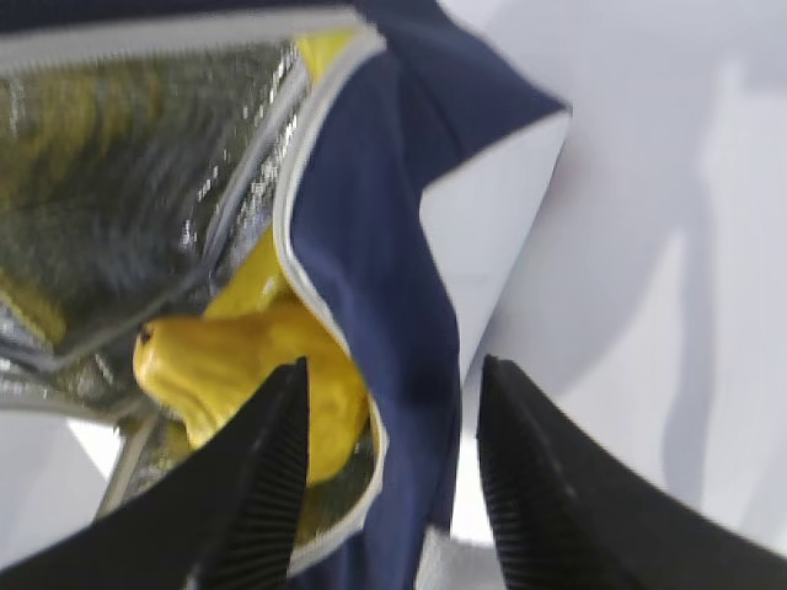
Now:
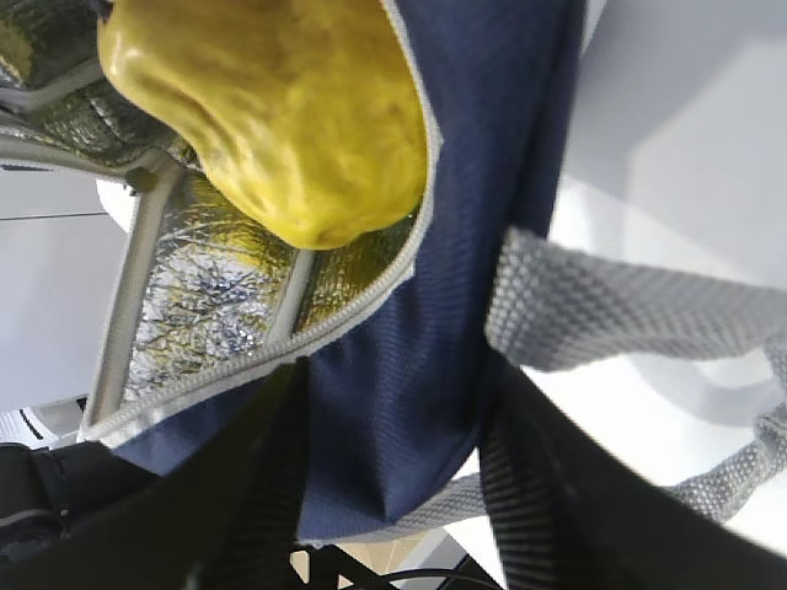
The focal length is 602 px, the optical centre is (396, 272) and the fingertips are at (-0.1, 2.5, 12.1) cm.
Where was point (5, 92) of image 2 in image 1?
[37, 358]
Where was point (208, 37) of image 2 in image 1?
[212, 356]
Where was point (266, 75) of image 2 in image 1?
[246, 379]
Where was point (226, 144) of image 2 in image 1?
[209, 421]
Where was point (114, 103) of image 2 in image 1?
[114, 359]
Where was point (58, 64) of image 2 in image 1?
[80, 332]
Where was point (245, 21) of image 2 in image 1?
[238, 346]
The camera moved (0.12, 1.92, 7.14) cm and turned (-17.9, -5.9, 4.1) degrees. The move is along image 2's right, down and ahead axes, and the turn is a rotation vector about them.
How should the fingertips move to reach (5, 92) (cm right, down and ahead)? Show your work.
Same point in image 1: (37, 358)
Lens distortion: small
With the camera's turn undone = (37, 358) rotated by (17.9, 5.9, -4.1) degrees = (117, 191)
Disparity in x = 117 − 5 = 112 px
Pixels from centre = 117 − 396 = -279 px
Depth = (focal length × move right − pixels from centre × move ahead) / disparity = (602 × 0.12 − (-279) × 7.14) / 112 = (72.24 − (-1992.06)) / 112 = 2064.3 / 112 = 18.4 cm
Right of the camera ≈ -11.8 cm
Down from the camera ≈ -5.4 cm
Offset = (right, down, depth) − fingertips = (-11.8, -5.4, 18.4) − (-0.1, 2.5, 12.1) = (-11.7, -7.9, 6.3) cm
Between the fingers? no
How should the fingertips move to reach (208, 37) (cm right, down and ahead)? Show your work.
Same point in image 1: (212, 356)
Lens distortion: small
With the camera's turn undone = (212, 356) rotated by (17.9, 5.9, -4.1) degrees = (278, 177)
Disparity in y = 177 − 37 = 140 px
Pixels from centre = 177 − 272 = -95 px
Depth = (focal length × move down − pixels from centre × move ahead) / disparity = (602 × 1.92 − (-95) × 7.14) / 140 = (1155.84 − (-678.3)) / 140 = 1834.14 / 140 = 13.1 cm
Right of the camera = (x − centre x) × depth / focal length = (208 − 396) × 13.1 / 602 = -4.1 cm
Down from the camera = (y − centre y) × depth / focal length = (37 − 272) × 13.1 / 602 = -5.1 cm
Offset = (right, down, depth) − fingertips = (-4.1, -5.1, 13.1) − (-0.1, 2.5, 12.1) = (-4.0, -7.6, 1.0) cm
Between the fingers? no
